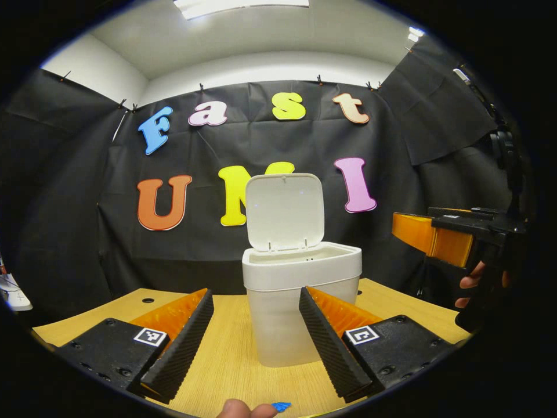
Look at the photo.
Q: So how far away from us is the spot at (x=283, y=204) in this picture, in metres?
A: 0.416
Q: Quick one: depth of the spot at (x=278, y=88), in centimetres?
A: 86.8
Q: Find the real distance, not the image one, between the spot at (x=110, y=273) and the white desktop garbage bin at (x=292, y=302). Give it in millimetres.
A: 919
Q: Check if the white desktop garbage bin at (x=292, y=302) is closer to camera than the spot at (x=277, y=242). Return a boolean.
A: true
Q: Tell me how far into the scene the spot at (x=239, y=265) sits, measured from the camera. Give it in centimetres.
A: 68.9
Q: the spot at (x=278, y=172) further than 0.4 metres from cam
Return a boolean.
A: true
